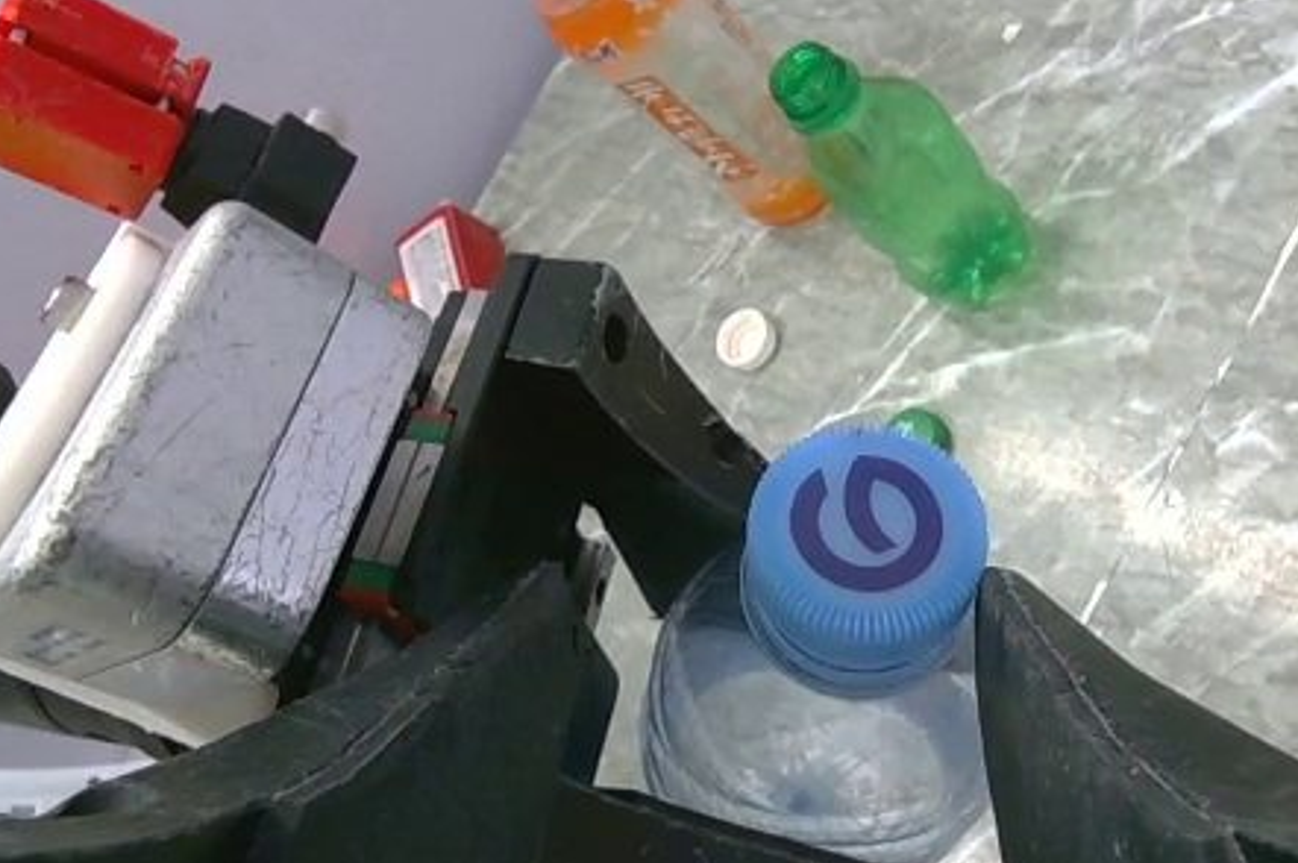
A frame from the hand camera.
Input: Does nudging the orange bottle seen at (626,4) toward the left edge of the picture mean closing in on the blue cap seen at (867,526) sideways?
Output: no
Input: With equal real widths, which would appear wider in the image: the orange bottle seen at (626,4) or the blue cap seen at (867,526)?
Output: the blue cap
Input: If the camera photo were rotated 360 degrees, which side of the orange bottle seen at (626,4) would the green bottle seen at (894,165) appear on: right or left?
Output: right
Input: Imagine arms parked at each side of the frame. Which arm, left or right, would need to stretch less to reach the green bottle seen at (894,165)?
Output: right
Input: With one ping from a sonar on the camera, would it pick up the echo off the orange bottle seen at (626,4) before the one off the blue cap seen at (867,526)?
Output: no
